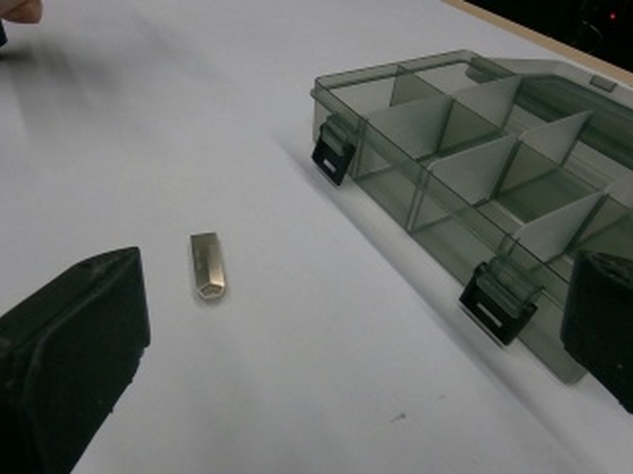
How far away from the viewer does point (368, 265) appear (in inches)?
8.05

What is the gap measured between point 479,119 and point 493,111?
5.5cm

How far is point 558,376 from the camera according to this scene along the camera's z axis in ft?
0.548

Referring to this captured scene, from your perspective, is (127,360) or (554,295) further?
(554,295)

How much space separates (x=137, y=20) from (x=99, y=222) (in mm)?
276

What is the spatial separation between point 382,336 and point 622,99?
0.319m

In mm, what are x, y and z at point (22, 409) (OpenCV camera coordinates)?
(-36, 21, 52)

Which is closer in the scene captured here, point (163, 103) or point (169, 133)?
point (169, 133)

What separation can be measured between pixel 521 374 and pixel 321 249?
10.1 centimetres

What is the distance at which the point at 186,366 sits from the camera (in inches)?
6.36

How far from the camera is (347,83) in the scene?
0.260m

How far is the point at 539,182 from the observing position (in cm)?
21.5

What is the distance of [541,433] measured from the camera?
0.154 meters

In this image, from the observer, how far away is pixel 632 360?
72 millimetres

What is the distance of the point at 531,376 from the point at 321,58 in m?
0.301

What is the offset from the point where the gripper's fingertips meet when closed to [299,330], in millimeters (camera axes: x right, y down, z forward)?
(-16, 32, 64)

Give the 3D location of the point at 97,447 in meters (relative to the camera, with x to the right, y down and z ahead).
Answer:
(-0.071, 0.069, 0.139)

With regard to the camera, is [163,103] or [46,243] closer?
[46,243]

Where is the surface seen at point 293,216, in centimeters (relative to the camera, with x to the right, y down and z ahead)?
(-1.2, -1.1, 22.5)

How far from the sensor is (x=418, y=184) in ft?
0.649

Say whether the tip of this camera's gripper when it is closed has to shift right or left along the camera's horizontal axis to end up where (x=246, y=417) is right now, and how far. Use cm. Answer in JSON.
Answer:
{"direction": "left", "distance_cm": 3.4}

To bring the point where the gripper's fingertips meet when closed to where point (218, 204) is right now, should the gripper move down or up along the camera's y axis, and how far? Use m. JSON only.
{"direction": "up", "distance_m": 0.024}

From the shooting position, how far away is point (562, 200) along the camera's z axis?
0.207 meters

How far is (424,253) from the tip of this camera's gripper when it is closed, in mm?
110

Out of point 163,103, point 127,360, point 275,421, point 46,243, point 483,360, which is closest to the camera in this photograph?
point 127,360

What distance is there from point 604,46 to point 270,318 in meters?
2.079

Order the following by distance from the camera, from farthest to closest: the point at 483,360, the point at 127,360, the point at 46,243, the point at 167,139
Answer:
1. the point at 167,139
2. the point at 46,243
3. the point at 483,360
4. the point at 127,360
